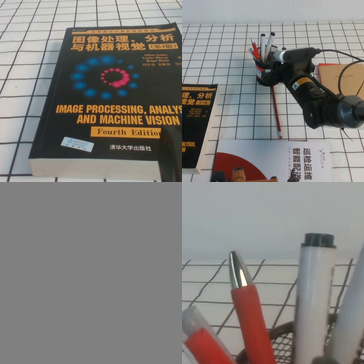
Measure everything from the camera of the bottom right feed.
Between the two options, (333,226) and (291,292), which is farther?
(333,226)

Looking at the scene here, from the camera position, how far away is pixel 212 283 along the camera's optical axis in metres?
0.47

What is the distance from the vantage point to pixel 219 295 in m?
0.45

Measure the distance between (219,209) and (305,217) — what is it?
9.6 centimetres

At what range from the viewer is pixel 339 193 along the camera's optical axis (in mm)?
458

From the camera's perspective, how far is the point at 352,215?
46.5 centimetres

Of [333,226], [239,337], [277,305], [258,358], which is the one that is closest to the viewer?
[258,358]

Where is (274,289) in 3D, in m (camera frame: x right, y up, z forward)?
(0.001, -0.016, 0.446)

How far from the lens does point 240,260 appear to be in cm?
19.2

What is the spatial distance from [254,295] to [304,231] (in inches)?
12.08

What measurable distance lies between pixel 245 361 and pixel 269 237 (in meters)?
0.32

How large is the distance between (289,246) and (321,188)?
74 mm

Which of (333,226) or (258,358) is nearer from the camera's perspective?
(258,358)

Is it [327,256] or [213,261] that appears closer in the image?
[327,256]

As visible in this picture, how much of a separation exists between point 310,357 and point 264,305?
23.1 centimetres

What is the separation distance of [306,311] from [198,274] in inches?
12.62

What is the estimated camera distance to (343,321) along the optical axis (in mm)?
188

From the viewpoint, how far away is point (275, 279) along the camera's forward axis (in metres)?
0.47

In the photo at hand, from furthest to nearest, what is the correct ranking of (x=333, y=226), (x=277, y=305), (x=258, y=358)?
(x=333, y=226)
(x=277, y=305)
(x=258, y=358)

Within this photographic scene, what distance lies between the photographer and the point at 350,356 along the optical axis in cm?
18.9

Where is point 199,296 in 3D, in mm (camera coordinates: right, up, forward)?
(-74, -24, 453)

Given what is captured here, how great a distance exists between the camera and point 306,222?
1.582ft

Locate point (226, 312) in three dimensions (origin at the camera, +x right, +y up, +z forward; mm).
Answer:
(-43, -37, 417)
